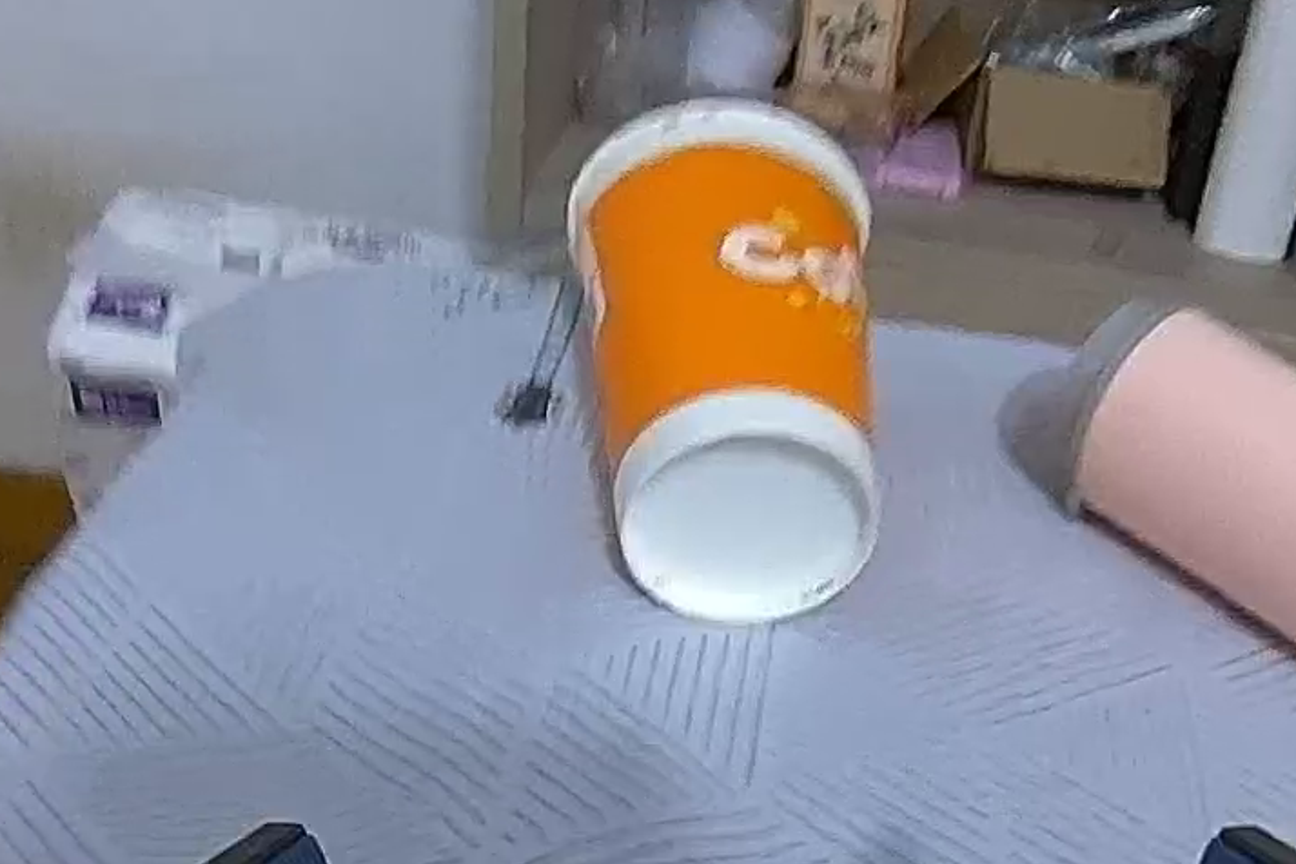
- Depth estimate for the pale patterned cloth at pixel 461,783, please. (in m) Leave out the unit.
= 0.270
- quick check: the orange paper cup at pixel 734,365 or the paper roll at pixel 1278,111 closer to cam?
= orange paper cup
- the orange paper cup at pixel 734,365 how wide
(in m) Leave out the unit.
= 0.071
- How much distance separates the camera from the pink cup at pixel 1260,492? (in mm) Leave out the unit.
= 319
